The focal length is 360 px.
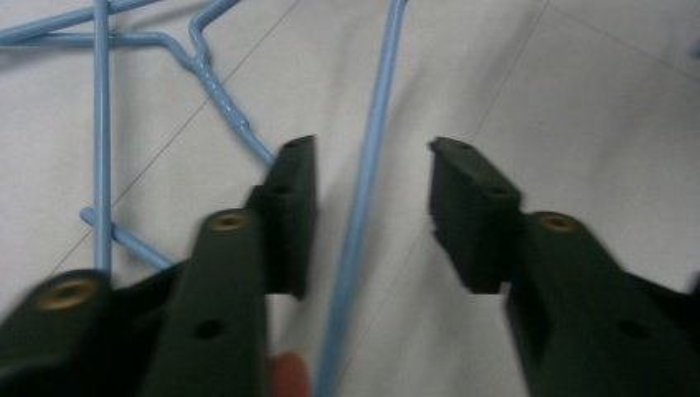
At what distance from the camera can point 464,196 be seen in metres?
0.087

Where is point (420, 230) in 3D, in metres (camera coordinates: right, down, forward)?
(0.024, 0.011, 0.124)

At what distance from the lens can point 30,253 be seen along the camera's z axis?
0.111 metres

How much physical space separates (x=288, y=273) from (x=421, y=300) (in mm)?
53

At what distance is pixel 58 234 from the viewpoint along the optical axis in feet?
0.373

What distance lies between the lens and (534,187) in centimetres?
13.3

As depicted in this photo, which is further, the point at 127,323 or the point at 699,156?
the point at 699,156

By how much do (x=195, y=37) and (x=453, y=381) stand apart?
154mm

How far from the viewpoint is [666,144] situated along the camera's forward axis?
0.144m

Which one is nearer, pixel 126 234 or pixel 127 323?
pixel 127 323

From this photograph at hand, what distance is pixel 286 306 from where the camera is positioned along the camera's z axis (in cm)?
11.3

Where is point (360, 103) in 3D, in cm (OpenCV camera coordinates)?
(0.4, -3.7, 13.9)

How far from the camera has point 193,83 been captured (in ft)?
0.445

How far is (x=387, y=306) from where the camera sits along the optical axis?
115 mm

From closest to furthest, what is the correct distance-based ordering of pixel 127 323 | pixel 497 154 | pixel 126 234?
pixel 127 323, pixel 126 234, pixel 497 154

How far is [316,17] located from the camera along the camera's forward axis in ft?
0.493

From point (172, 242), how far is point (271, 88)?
0.218ft

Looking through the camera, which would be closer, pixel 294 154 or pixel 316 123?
pixel 294 154

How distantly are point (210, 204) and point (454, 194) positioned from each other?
80 millimetres

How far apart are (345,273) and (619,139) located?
0.123 metres

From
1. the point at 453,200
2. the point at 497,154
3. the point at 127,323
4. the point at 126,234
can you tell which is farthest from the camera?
the point at 497,154

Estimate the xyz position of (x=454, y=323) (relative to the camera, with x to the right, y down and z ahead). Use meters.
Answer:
(0.034, 0.040, 0.115)

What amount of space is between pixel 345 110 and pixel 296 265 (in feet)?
0.241
